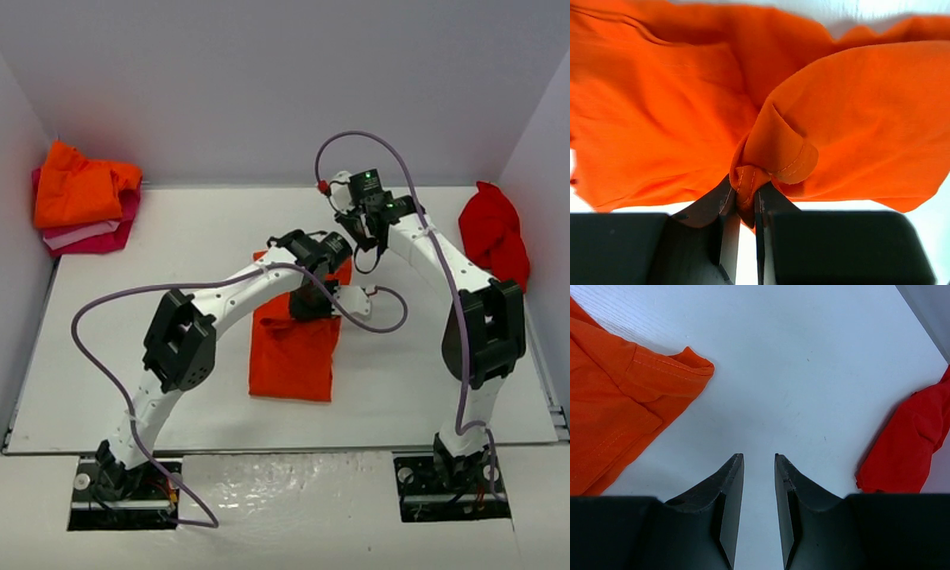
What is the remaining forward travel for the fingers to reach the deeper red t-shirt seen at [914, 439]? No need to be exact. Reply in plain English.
14 cm from the fingertips.
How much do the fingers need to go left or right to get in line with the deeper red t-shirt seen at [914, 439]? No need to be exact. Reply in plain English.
Maybe 25 cm to the right.
